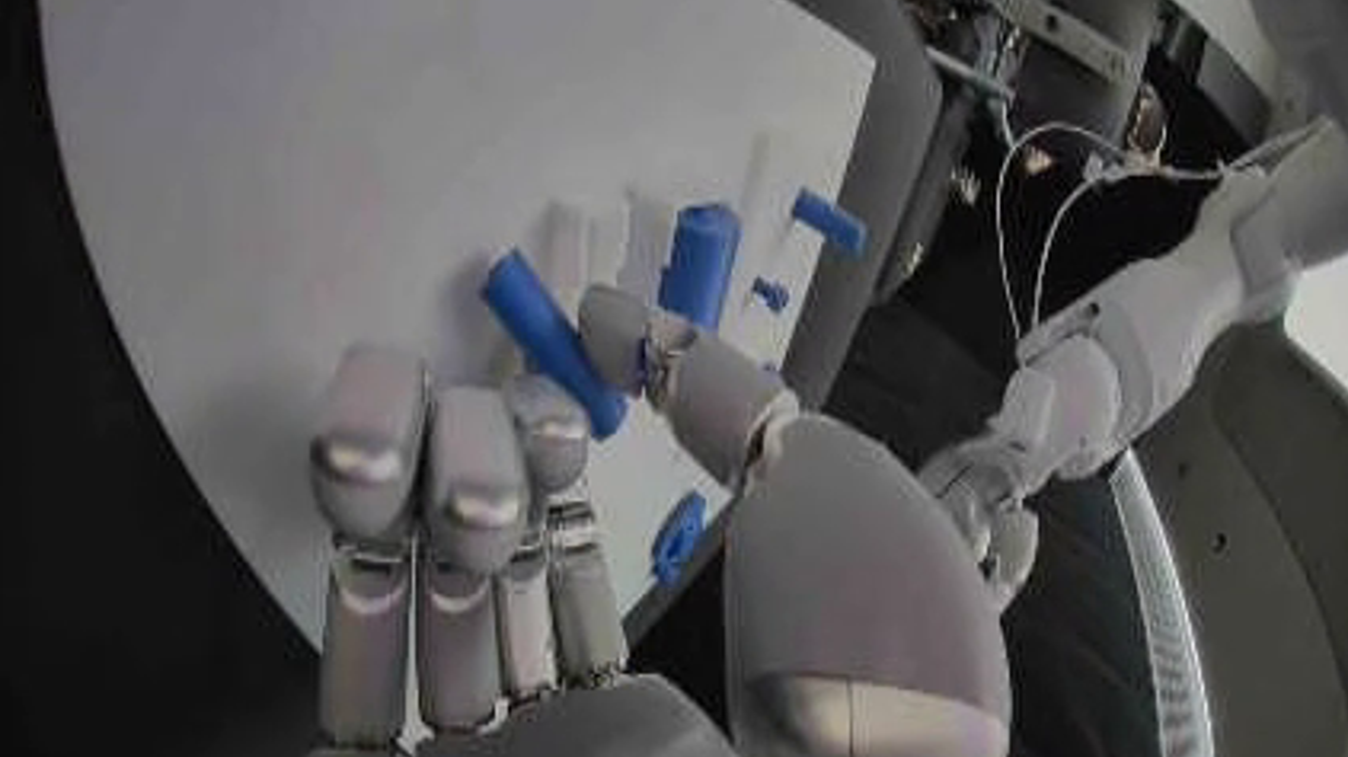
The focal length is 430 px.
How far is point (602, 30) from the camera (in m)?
0.100
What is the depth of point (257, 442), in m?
0.082
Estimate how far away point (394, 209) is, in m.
0.086
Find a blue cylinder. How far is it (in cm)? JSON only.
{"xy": [697, 273], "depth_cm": 14.3}
